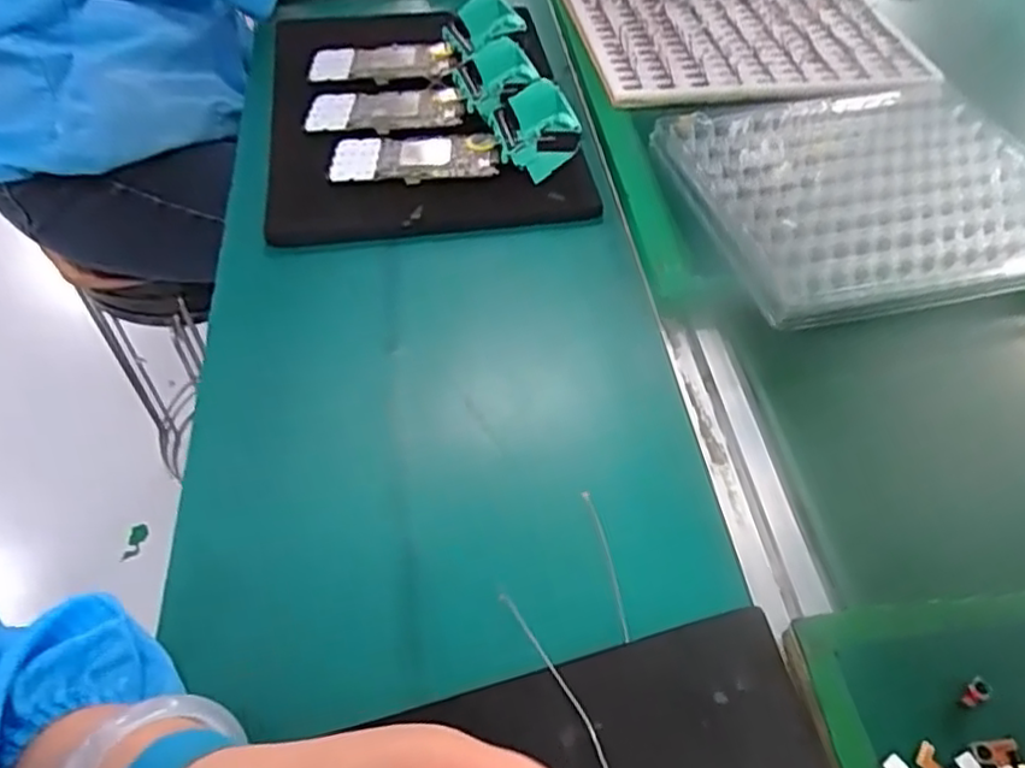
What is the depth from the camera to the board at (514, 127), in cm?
57.6
